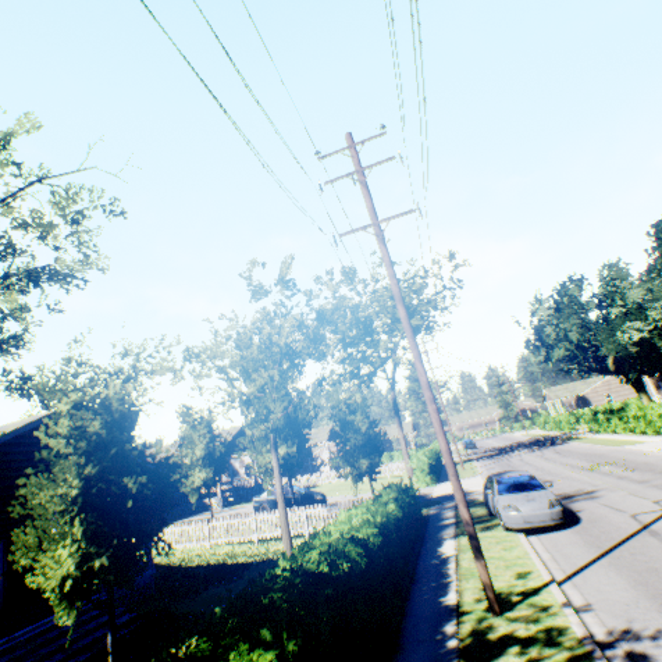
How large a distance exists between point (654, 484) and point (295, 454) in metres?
15.3

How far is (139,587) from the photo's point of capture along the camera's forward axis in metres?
16.4

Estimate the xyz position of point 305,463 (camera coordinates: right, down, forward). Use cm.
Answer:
(-409, 1858, 6501)

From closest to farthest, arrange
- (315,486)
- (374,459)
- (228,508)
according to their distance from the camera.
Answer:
(374,459) → (228,508) → (315,486)

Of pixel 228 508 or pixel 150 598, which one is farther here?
pixel 228 508

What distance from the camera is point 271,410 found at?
15645mm

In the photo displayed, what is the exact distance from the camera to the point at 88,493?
29.4ft

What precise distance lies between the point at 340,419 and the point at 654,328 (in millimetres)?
29615

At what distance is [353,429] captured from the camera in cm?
2391

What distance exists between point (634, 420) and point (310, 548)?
3788 cm

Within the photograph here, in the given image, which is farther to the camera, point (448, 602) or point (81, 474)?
point (448, 602)

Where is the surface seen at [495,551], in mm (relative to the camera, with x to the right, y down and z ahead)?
(4664, 6303, 13932)

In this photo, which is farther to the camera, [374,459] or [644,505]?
[374,459]

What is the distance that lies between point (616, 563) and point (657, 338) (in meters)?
33.1

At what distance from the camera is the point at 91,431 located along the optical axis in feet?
30.4

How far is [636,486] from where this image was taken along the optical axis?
63.6 feet

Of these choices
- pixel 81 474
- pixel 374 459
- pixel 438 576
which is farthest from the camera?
pixel 374 459

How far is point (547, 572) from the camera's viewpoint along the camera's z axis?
37.2 ft

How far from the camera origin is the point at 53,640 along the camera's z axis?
43.4ft

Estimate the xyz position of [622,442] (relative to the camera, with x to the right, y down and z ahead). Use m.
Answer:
(20.78, 7.87, 34.80)

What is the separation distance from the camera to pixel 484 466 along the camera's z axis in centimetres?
4084

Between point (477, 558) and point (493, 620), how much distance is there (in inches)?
40.6

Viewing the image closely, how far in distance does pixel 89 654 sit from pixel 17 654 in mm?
1730
